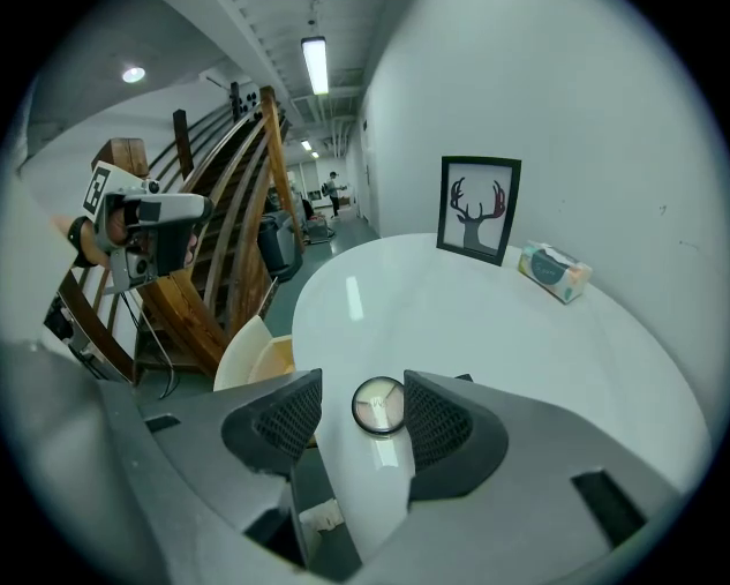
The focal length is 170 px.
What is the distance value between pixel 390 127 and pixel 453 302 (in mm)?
1818

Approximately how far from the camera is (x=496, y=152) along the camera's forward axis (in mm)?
401

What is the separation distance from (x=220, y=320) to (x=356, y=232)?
2669 millimetres

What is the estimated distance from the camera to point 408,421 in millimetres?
86

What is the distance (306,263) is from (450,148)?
1.995 m

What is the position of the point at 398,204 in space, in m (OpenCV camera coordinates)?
(0.313, -0.820, 1.504)

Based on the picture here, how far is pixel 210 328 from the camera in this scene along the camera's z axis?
0.609 meters

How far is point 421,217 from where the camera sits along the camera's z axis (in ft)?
3.635

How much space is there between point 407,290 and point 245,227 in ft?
4.924

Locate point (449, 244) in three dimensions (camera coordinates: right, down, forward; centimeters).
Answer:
(19.2, -11.0, 36.6)

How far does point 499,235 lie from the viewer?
27.6 cm

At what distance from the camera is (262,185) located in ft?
5.034

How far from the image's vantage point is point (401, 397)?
0.134m

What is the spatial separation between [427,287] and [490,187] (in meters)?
0.226

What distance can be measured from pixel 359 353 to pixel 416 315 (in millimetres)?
93

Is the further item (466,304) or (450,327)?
(466,304)

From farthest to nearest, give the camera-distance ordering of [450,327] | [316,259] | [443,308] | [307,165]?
[307,165], [316,259], [443,308], [450,327]

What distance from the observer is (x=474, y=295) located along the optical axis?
0.802 feet

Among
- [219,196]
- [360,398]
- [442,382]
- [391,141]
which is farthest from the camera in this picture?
[391,141]

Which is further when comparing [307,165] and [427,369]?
[307,165]

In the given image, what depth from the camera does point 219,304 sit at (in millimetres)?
1014

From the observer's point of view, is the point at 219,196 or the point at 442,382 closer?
the point at 442,382

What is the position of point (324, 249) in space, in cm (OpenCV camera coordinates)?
(-61.3, -64.8, 255.3)
